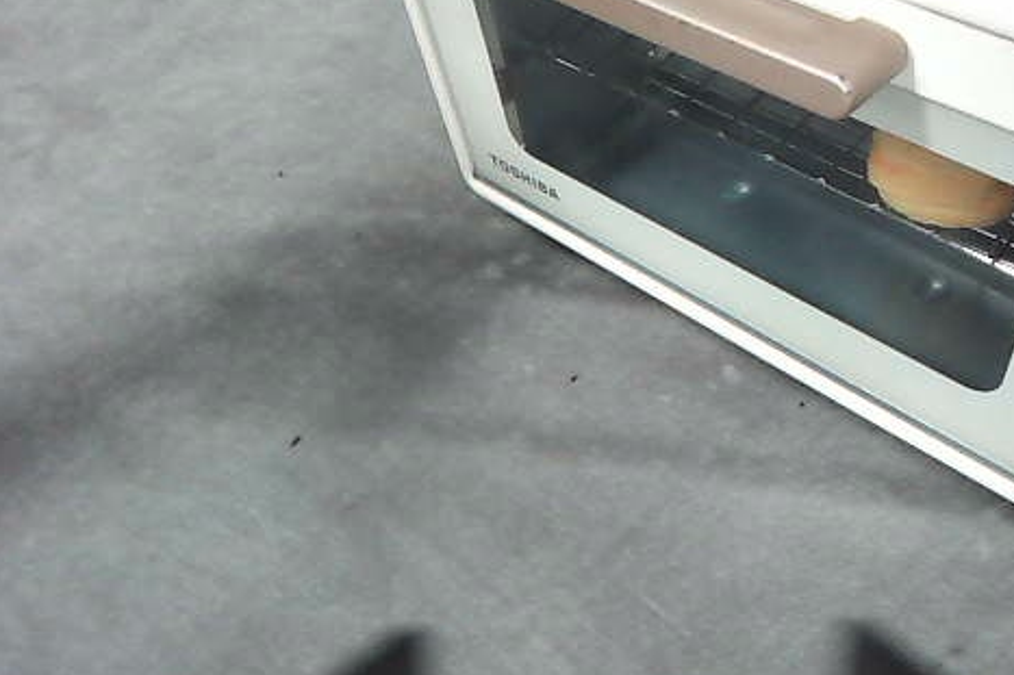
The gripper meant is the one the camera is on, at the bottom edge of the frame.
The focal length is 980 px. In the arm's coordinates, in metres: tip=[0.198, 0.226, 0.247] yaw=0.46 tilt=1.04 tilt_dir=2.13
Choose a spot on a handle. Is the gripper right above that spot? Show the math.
Handle: pixel (821, 64)
Where the gripper would land: below the picture
Offset right in the picture: about 0.040 m
Offset up in the picture: about 0.155 m
Picture right, in the arm's axes = (cos(yaw), sin(yaw)) = (cos(0.46), sin(0.46)) = (0.896, 0.444)
Picture up, in the arm's axes = (-sin(yaw), cos(yaw)) = (-0.444, 0.896)
Move = offset right * picture right + offset up * picture up = 0.040 * (0.896, 0.444) + 0.155 * (-0.444, 0.896) = (-0.033, 0.157) m
Target = tip + move = (0.198, 0.226) + (-0.033, 0.157) = (0.165, 0.383) m
Length of the move = sqrt((-0.033)^2 + 0.157^2) = 0.160 m
Lined up (within 0.02 m)? 0.160 >= 0.02, so no
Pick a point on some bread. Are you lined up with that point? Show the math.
Bread: pixel (919, 183)
Where the gripper would land: below the picture
Offset right in the picture: about 0.078 m
Offset up in the picture: about 0.202 m
Picture right, in the arm's axes = (cos(yaw), sin(yaw)) = (cos(0.46), sin(0.46)) = (0.896, 0.444)
Picture up, in the arm's axes = (-sin(yaw), cos(yaw)) = (-0.444, 0.896)
Move = offset right * picture right + offset up * picture up = 0.078 * (0.896, 0.444) + 0.202 * (-0.444, 0.896) = (-0.020, 0.216) m
Target = tip + move = (0.198, 0.226) + (-0.020, 0.216) = (0.178, 0.442) m
Length of the move = sqrt((-0.020)^2 + 0.216^2) = 0.217 m
Lined up (within 0.02 m)? 0.217 >= 0.02, so no
